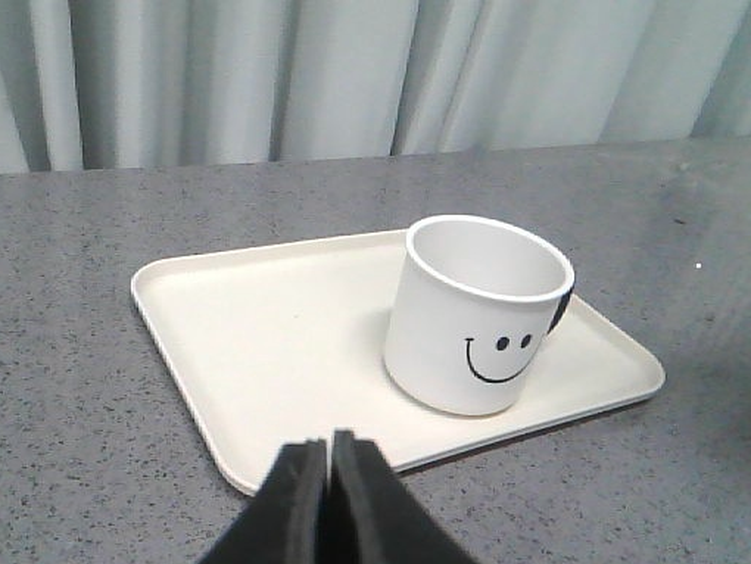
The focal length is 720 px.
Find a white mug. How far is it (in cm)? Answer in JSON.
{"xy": [479, 276], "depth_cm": 44.7}
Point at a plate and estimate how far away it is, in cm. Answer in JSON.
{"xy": [270, 332], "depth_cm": 45.5}
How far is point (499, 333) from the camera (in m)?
0.372
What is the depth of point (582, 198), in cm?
72.5
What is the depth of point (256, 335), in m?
0.450
